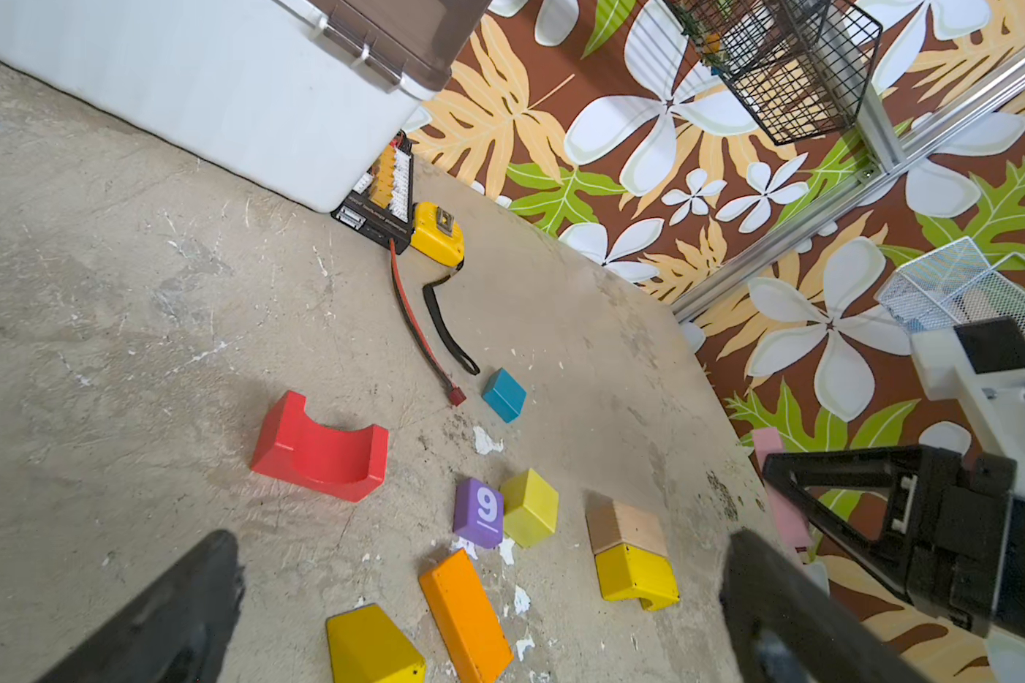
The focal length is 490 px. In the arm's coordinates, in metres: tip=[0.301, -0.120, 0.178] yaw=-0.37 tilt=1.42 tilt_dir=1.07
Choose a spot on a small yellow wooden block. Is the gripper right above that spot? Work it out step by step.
Small yellow wooden block: pixel (379, 667)
Spot straight below the gripper: below the picture
Error right in the picture ≈ 0.067 m
Error up in the picture ≈ 0.029 m
Picture right, in the arm's axes = (cos(yaw), sin(yaw)) = (cos(-0.37), sin(-0.37)) = (0.932, -0.362)
Picture up, in the arm's axes = (-sin(yaw), cos(yaw)) = (0.362, 0.932)
Move = error right × picture right + error up × picture up = 0.067 × (0.932, -0.362) + 0.029 × (0.362, 0.932) = (0.073, 0.003) m
Goal = tip + move = (0.301, -0.120) + (0.073, 0.003) = (0.374, -0.117) m
Distance to move = √(0.073² + 0.003²) = 0.073 m
Lined up (within 0.02 m)? 0.073 ≥ 0.02, so no
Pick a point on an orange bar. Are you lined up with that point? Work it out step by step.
Orange bar: pixel (452, 588)
Spot straight below the gripper: below the picture
Error right in the picture ≈ 0.111 m
Error up in the picture ≈ 0.072 m
Picture right, in the arm's axes = (cos(yaw), sin(yaw)) = (cos(-0.37), sin(-0.37)) = (0.932, -0.362)
Picture up, in the arm's axes = (-sin(yaw), cos(yaw)) = (0.362, 0.932)
Move = error right × picture right + error up × picture up = 0.111 × (0.932, -0.362) + 0.072 × (0.362, 0.932) = (0.130, 0.027) m
Goal = tip + move = (0.301, -0.120) + (0.130, 0.027) = (0.431, -0.093) m
Distance to move = √(0.130² + 0.027²) = 0.133 m
Lined up (within 0.02 m)? 0.133 ≥ 0.02, so no
